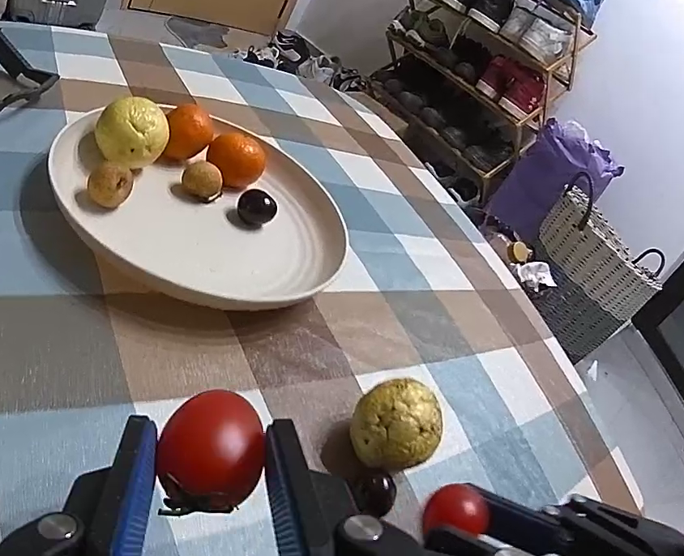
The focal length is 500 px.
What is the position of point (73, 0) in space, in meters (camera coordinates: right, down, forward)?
(-0.916, -1.064, 1.444)

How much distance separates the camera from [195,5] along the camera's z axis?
96.83 inches

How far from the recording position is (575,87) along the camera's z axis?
6.072ft

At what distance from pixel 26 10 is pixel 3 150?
1.62 meters

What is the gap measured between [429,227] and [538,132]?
1.42m

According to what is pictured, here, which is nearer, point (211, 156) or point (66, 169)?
point (66, 169)

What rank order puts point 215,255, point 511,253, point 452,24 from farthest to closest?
1. point 452,24
2. point 511,253
3. point 215,255

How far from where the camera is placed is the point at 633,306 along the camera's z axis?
4.454ft

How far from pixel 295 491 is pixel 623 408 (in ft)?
7.52

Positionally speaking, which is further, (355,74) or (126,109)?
(355,74)

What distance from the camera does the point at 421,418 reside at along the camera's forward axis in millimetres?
267

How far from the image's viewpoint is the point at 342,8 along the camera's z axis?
2.71 metres

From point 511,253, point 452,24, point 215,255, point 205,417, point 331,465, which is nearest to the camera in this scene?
point 205,417

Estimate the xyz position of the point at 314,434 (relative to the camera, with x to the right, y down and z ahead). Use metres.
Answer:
(-0.014, 0.092, 0.286)

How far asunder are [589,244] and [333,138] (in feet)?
3.14

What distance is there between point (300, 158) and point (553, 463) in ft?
1.32

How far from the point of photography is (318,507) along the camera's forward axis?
0.09 metres

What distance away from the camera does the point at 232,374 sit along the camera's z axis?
28.5 centimetres

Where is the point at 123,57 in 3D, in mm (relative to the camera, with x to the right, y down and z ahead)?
(-254, -279, 531)

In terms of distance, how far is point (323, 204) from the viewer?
1.417ft

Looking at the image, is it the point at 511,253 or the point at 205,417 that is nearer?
the point at 205,417

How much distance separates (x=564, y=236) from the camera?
133.5 cm

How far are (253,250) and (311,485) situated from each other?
29.5 cm
